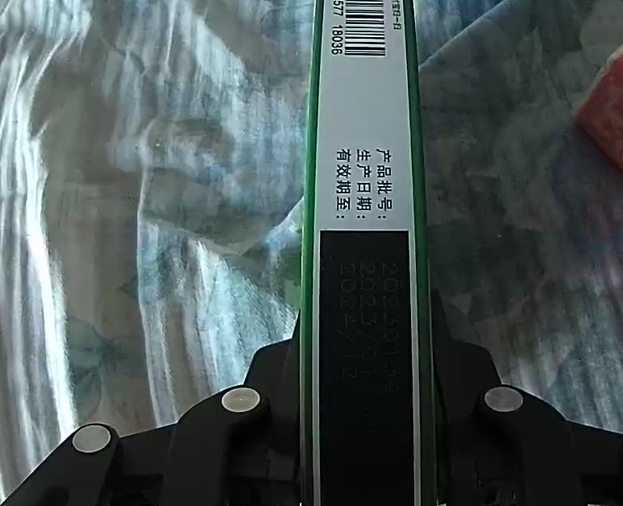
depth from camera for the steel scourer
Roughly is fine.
no steel scourer visible
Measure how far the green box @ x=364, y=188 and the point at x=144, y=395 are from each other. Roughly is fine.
about 12 centimetres
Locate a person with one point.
not visible
